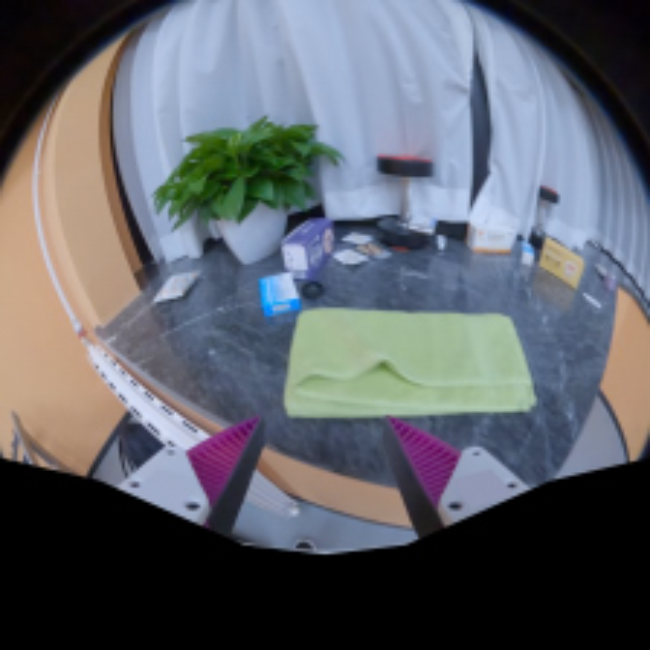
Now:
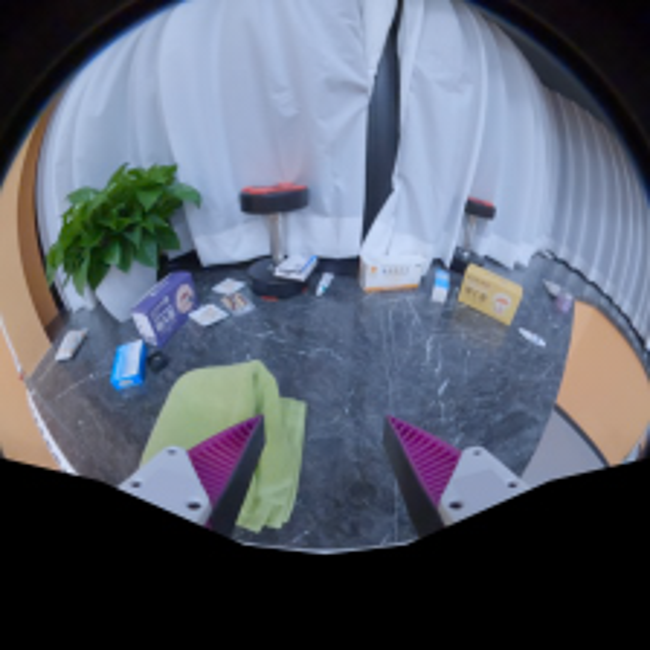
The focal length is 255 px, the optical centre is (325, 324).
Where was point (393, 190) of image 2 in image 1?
[490, 172]
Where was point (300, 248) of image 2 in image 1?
[420, 211]
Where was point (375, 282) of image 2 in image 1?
[482, 244]
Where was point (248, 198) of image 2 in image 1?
[386, 162]
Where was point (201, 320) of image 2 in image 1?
[345, 260]
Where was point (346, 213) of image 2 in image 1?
[459, 185]
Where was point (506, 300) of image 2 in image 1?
[573, 267]
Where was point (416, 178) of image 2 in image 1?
[506, 165]
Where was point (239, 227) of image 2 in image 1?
[365, 189]
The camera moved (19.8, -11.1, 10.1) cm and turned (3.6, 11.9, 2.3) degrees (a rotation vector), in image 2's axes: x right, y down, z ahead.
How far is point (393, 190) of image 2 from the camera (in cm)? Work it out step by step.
Match in image 1: (490, 172)
Lens distortion: too large to triangulate
Depth ≈ 57.7 cm
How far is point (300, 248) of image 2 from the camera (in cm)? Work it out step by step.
Match in image 1: (420, 211)
Lens distortion: too large to triangulate
Depth ≈ 66.9 cm
